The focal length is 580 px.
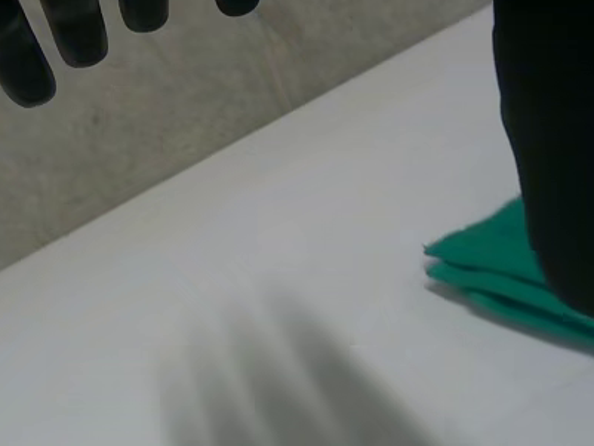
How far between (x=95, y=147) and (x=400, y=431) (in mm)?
526

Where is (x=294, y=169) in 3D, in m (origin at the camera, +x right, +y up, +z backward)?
(-0.003, 0.050, -0.553)

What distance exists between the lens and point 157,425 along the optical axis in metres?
0.306

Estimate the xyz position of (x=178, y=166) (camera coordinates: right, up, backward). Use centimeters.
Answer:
(-14.3, 6.7, -69.2)

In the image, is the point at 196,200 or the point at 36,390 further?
the point at 196,200

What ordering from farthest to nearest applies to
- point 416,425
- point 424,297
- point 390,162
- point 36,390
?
1. point 390,162
2. point 36,390
3. point 424,297
4. point 416,425

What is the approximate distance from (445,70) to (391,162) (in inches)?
7.48

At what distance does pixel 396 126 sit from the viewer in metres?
0.545

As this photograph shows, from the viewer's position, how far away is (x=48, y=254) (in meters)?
0.637

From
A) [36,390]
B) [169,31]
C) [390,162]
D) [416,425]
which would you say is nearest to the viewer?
[416,425]

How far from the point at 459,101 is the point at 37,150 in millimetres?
450

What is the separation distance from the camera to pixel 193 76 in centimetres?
66.9

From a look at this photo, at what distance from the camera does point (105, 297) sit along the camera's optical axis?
0.479 metres

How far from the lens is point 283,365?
1.019 ft

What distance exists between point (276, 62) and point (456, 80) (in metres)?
0.220

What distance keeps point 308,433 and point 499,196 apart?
206 mm

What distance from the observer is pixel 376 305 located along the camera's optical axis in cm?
32.6

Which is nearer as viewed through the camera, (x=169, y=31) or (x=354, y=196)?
(x=354, y=196)

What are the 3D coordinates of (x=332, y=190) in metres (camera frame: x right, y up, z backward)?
(0.029, 0.027, -0.484)

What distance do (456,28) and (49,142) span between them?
507 mm

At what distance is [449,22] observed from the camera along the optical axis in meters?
0.752

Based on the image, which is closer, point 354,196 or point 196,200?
point 354,196

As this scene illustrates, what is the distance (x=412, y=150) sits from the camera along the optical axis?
48.8 cm
